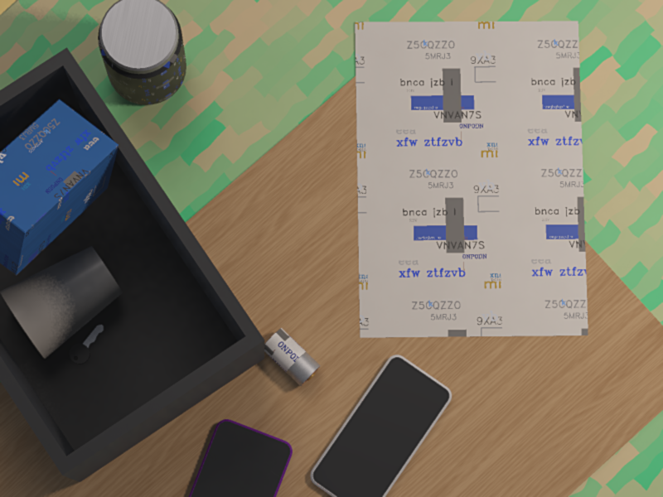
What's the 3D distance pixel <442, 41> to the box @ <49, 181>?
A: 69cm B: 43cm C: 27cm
B
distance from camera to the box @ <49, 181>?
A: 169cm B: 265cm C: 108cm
A
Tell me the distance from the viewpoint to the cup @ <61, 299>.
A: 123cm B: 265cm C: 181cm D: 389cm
C
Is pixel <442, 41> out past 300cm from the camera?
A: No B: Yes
A
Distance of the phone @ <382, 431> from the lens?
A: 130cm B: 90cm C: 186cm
C
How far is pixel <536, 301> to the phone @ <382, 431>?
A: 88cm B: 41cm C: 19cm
C
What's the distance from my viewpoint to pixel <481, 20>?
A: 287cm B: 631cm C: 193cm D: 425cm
C
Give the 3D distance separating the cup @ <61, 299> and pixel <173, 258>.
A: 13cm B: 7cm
A
